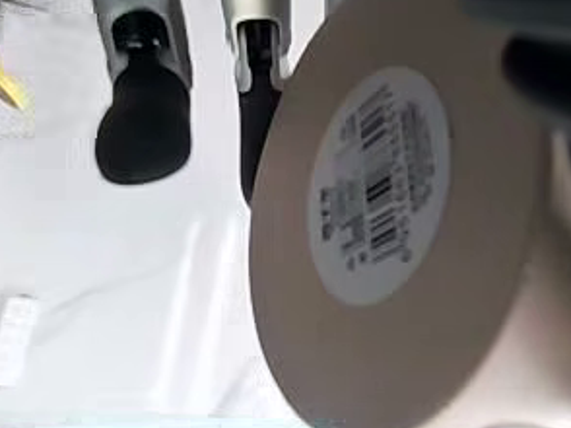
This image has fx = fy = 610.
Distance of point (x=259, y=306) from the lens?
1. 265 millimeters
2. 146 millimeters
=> 2
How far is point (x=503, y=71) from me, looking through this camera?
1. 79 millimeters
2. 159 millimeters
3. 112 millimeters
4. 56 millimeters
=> 1
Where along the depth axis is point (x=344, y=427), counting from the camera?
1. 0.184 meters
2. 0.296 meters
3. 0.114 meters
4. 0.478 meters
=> 3
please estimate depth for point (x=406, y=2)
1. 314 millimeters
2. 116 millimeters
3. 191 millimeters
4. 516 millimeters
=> 2
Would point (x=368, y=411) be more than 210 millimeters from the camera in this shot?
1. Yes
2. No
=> 2
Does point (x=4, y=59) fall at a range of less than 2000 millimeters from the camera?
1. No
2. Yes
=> 2
